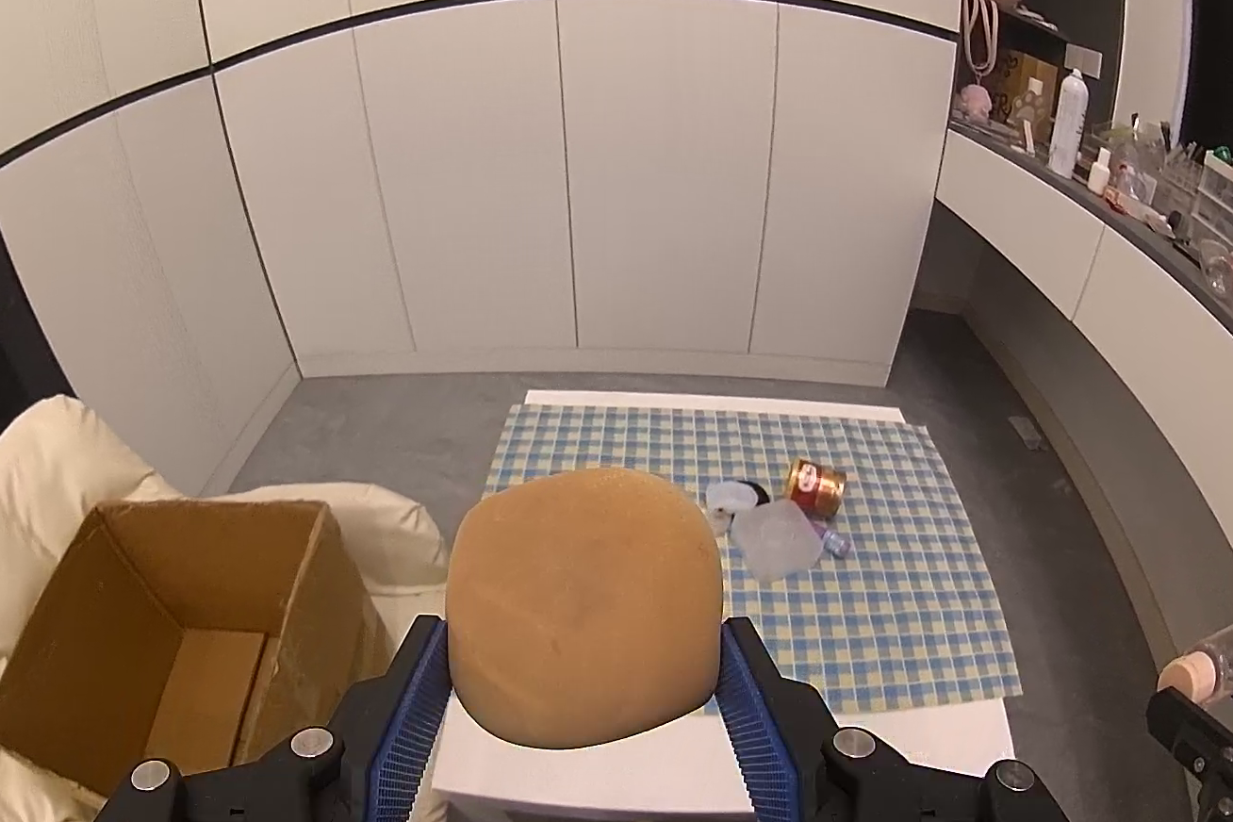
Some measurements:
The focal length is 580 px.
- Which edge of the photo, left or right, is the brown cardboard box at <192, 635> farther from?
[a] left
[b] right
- b
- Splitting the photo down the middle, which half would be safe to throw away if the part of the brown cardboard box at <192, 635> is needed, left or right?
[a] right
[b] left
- a
